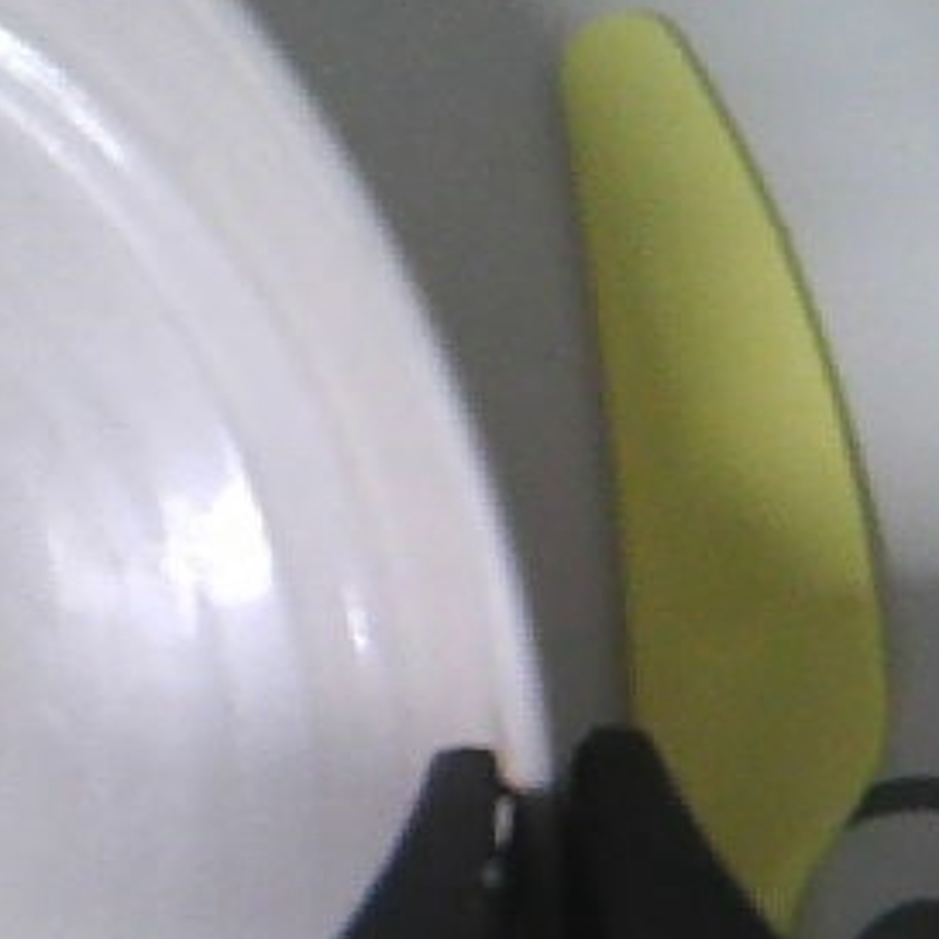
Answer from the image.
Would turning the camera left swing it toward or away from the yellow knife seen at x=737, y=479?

away from

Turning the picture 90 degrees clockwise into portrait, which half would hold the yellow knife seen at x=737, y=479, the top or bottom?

bottom

